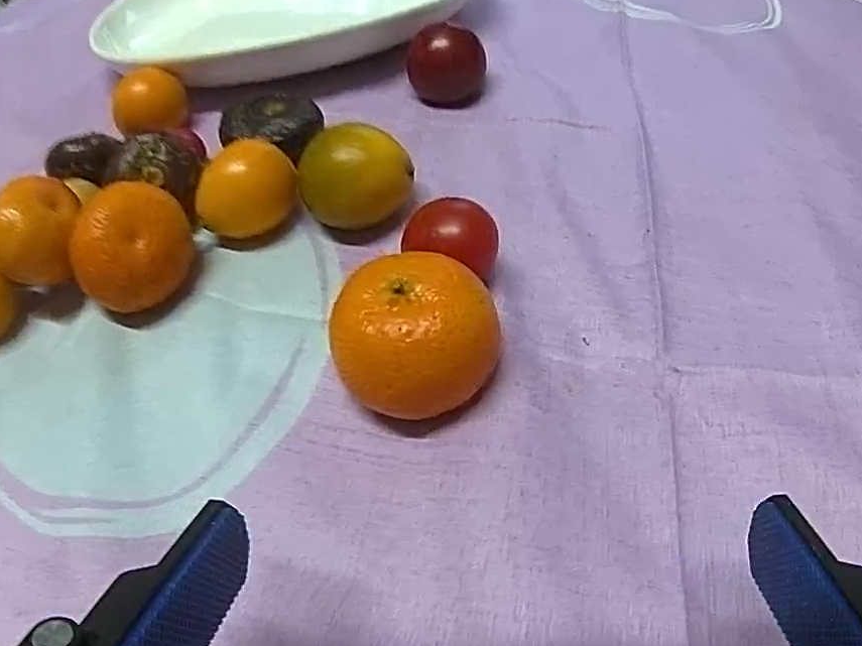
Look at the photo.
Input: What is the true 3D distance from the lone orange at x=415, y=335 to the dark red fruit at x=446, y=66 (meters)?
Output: Close to 0.167 m.
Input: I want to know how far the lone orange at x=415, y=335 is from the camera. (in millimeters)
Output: Its depth is about 147 mm.
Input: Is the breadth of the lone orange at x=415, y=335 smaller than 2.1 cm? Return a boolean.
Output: False
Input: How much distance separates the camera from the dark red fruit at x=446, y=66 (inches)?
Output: About 10.3 in.
